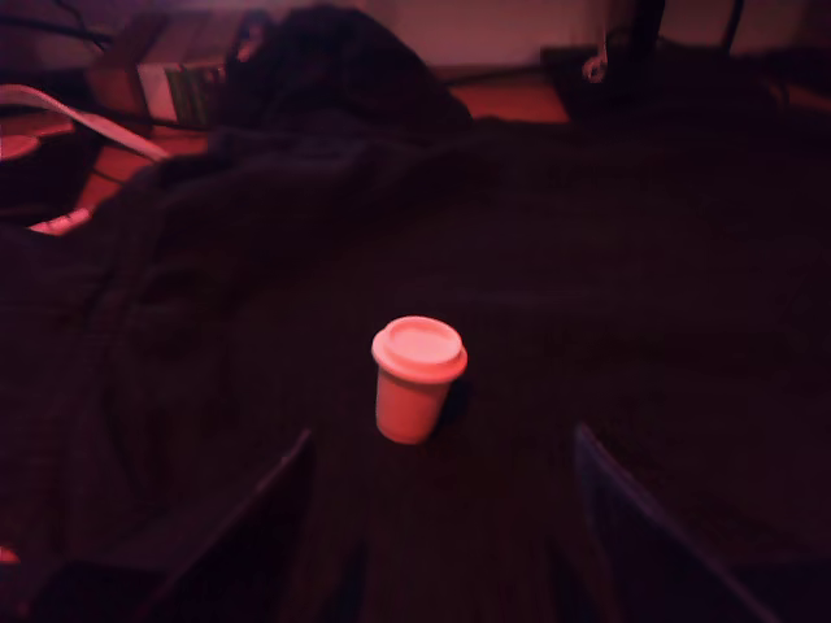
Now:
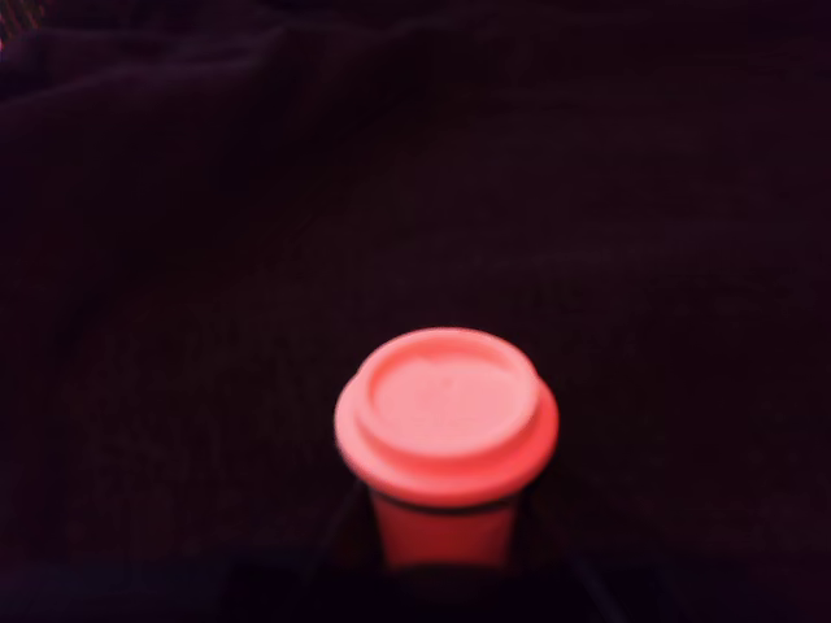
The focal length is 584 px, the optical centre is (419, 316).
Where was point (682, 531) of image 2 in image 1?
[528, 426]
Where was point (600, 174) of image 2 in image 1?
[545, 246]
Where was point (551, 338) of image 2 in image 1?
[489, 332]
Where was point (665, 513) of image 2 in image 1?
[523, 418]
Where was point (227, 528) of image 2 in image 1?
[308, 394]
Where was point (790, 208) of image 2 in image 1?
[651, 281]
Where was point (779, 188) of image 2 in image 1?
[650, 269]
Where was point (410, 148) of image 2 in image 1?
[432, 215]
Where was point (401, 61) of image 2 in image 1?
[434, 161]
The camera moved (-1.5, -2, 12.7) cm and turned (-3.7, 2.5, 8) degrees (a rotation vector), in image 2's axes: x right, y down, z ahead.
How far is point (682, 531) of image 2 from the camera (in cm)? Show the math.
Match in image 1: (528, 426)
Lens distortion: small
Corrected for the turn = (528, 426) rotated by (3.7, -2.5, -8) degrees = (512, 373)
Shift in x = 512 − 682 = -170 px
Pixels from centre = 512 − 419 = 93 px
Depth = (focal length × move right − pixels from centre × move ahead) / shift = (584 × (-1.5) − 93 × 12.7) / (-170) = (-876 − 1181.1) / (-170) = -2057.1 / (-170) = 12.1 cm
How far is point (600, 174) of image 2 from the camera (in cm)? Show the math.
Match in image 1: (545, 246)
Lens distortion: small
Corrected for the turn = (545, 246) rotated by (3.7, -2.5, -8) degrees = (506, 193)
Shift in x = 506 − 600 = -94 px
Pixels from centre = 506 − 419 = 87 px
Depth = (focal length × move right − pixels from centre × move ahead) / shift = (584 × (-1.5) − 87 × 12.7) / (-94) = (-876 − 1104.9) / (-94) = -1980.9 / (-94) = 21.1 cm
